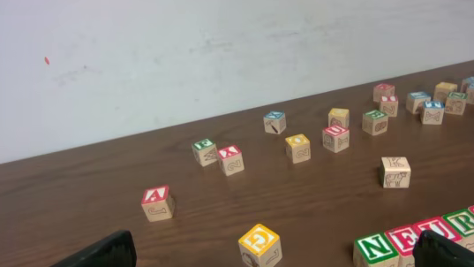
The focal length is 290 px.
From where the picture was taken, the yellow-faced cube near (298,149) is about 423 millimeters away.
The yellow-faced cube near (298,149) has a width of 36 millimeters.
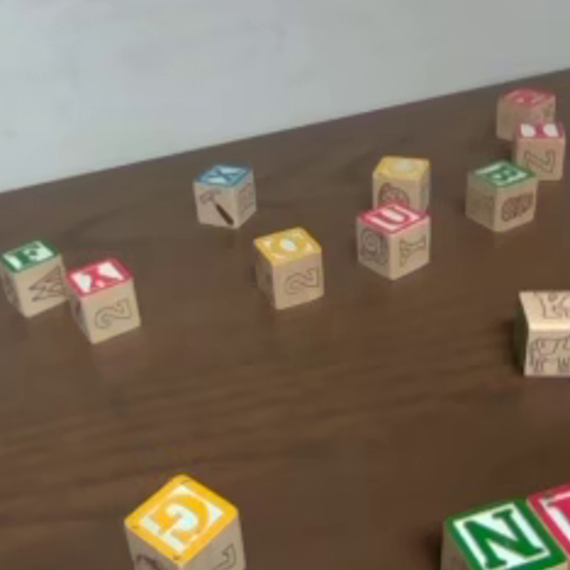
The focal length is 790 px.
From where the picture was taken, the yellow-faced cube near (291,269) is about 422 millimeters away.
